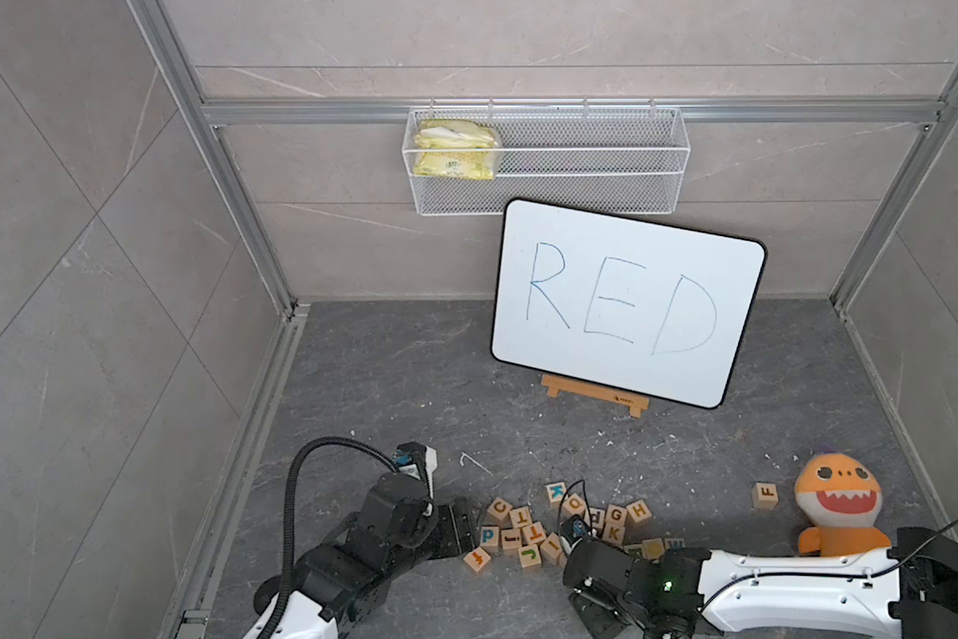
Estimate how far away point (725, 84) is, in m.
0.921
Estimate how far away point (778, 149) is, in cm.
100.7
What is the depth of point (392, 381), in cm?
110.3
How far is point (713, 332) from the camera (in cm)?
94.7
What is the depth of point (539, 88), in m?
0.926
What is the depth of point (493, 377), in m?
1.107
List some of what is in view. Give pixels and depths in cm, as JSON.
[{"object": "white dry-erase board", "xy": [588, 296], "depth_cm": 98.1}, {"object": "yellow packet in basket", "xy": [456, 150], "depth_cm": 88.8}, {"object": "white wire mesh basket", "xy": [468, 159], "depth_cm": 88.8}]
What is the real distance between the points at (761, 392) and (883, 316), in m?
0.318
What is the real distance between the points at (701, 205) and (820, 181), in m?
0.211
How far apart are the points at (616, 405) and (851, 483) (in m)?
0.384
